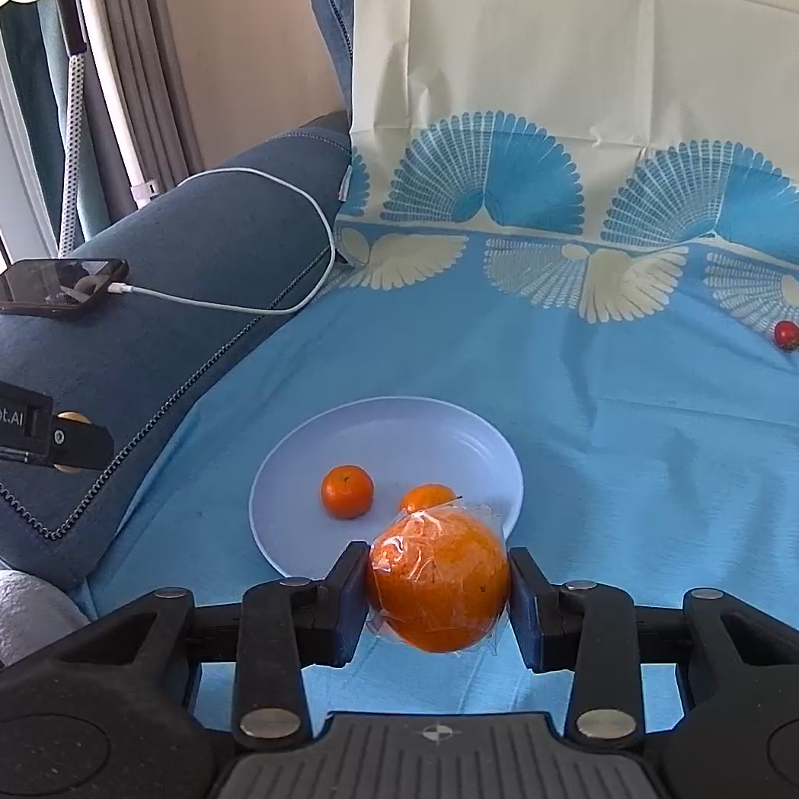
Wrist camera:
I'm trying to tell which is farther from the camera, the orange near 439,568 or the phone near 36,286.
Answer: the phone
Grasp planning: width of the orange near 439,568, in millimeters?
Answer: around 32 millimeters
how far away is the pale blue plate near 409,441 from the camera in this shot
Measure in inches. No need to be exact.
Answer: around 18 inches
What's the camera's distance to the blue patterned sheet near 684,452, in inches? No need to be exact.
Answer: around 17 inches
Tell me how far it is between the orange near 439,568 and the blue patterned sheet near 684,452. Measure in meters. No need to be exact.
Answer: around 0.38 meters
